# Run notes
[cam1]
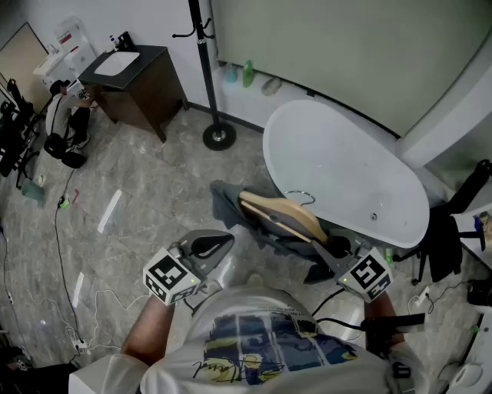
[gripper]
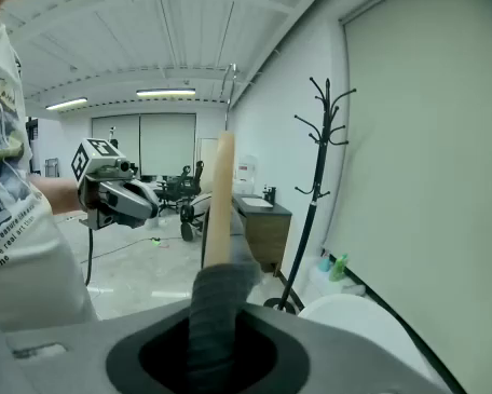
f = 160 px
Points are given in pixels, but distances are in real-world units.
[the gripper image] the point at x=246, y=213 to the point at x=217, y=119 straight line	4.0 m
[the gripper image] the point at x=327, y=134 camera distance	0.9 m
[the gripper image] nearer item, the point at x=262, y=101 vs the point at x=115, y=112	The point at x=262, y=101
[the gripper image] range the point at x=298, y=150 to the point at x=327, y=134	0.7 m
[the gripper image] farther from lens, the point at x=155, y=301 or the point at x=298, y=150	The point at x=298, y=150
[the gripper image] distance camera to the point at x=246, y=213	1.5 m
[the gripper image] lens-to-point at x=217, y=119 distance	4.5 m
